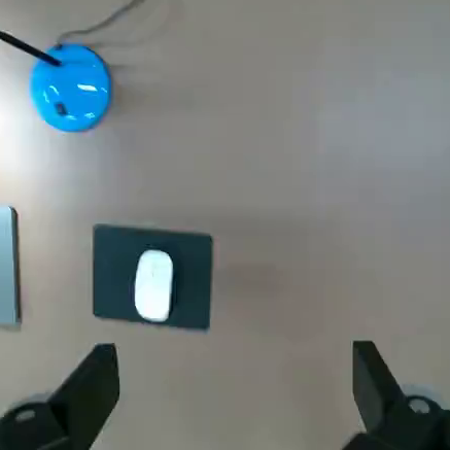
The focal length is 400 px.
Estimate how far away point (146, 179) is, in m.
0.65
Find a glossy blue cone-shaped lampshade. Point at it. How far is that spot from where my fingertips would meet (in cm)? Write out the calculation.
Where the fingertips would meet: pixel (239, 344), depth ≈ 15.6 cm
Glossy blue cone-shaped lampshade: pixel (70, 92), depth ≈ 62.5 cm
Ahead = object depth − fingertip depth = 62.5 − 15.6 = 46.9 cm
Right of the fingertips ≈ -29.1 cm
Down from the fingertips ≈ -23.2 cm
Total distance = √(ahead² + right² + down²) = √(46.9² + (-29.1)² + (-23.2)²) = 59.9 cm
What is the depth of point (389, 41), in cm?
56.6
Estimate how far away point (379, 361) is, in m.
0.12
